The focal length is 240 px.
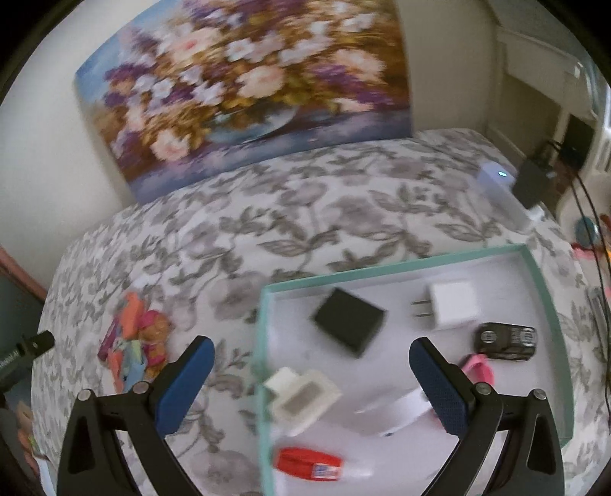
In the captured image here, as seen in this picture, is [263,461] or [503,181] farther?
[503,181]

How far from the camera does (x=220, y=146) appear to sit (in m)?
0.358

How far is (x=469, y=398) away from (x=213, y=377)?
0.731 ft

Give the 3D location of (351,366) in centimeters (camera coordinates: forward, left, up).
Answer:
(18.8, -3.6, -8.5)

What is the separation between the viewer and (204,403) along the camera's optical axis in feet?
0.632

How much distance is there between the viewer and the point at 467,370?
144 millimetres

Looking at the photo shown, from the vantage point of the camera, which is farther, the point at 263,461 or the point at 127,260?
the point at 127,260

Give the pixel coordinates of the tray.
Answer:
(550, 305)

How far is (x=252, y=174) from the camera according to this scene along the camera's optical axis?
370mm

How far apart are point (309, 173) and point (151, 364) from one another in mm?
338

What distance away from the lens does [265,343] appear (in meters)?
0.197

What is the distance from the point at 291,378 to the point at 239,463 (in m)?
0.109

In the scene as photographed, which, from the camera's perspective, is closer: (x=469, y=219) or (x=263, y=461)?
(x=263, y=461)

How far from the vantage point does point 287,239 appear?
10.94 inches

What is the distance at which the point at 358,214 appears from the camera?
0.278 meters

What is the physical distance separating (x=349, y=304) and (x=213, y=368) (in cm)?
15.2

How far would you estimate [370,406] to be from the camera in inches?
6.54

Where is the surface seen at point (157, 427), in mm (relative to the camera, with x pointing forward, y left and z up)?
(50, 49, -50)
